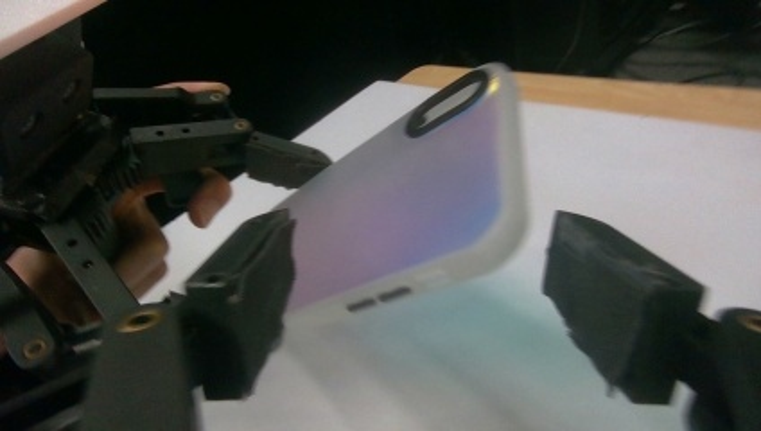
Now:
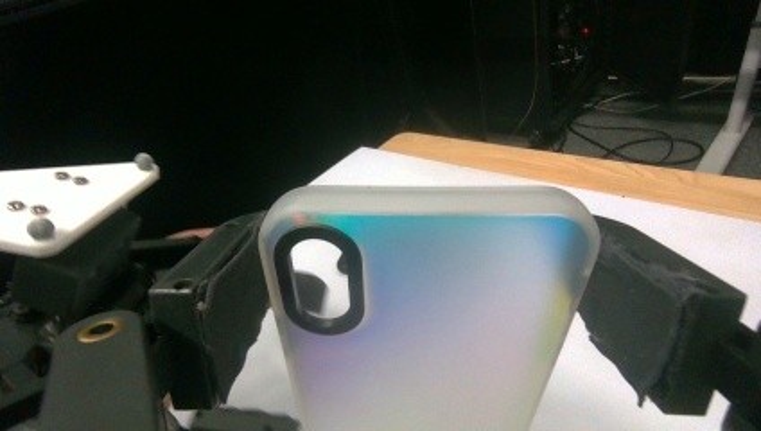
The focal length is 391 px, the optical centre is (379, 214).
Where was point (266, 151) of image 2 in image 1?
[294, 95]
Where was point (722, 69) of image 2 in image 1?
out of view
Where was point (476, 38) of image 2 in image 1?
out of view
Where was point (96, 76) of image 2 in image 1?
[123, 18]
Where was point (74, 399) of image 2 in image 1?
on the gripper
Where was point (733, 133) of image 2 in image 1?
out of view
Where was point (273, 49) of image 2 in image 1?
out of view
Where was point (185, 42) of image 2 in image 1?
out of view
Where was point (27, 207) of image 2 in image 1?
out of view
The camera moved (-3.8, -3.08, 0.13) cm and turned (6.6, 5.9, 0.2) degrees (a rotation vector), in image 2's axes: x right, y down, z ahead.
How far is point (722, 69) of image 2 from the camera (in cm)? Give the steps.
In image 1: out of view, so can't triangulate
Depth ≈ 164.4 cm
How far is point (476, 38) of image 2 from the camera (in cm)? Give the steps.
In image 1: out of view, so can't triangulate
Depth ≈ 138.2 cm
